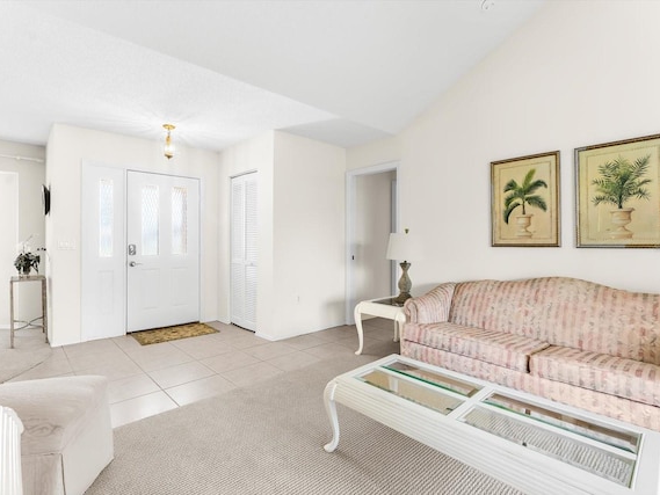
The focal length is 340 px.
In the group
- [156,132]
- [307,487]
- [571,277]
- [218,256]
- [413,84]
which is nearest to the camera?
[307,487]

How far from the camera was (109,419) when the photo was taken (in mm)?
1797

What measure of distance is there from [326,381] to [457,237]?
6.58 ft

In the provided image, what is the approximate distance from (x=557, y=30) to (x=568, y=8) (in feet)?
0.55

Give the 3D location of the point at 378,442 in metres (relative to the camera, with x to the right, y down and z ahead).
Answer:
(0.29, 1.17, 2.03)

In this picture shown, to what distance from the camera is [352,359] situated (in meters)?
3.40

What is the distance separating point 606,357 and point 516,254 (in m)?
1.15

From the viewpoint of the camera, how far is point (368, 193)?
5.15 meters

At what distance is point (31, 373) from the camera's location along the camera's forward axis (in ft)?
9.85

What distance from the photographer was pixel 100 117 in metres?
3.59

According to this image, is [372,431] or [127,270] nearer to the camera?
[372,431]

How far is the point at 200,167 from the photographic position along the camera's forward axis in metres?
4.90

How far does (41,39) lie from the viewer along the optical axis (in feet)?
7.54

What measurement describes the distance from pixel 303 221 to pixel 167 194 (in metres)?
1.96

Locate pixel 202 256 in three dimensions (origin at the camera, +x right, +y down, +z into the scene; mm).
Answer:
(-1869, 137, 4925)

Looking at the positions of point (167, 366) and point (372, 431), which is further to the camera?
point (167, 366)

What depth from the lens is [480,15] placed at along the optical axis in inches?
115

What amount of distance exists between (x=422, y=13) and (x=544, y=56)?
120cm

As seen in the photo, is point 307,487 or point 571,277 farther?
point 571,277

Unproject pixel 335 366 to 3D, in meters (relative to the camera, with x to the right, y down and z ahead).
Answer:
(0.05, 1.14, 3.22)

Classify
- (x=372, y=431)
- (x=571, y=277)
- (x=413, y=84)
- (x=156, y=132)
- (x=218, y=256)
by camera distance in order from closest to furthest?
(x=372, y=431) → (x=571, y=277) → (x=413, y=84) → (x=156, y=132) → (x=218, y=256)

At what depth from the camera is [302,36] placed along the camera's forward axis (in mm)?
2647

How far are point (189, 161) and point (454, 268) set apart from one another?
12.5ft
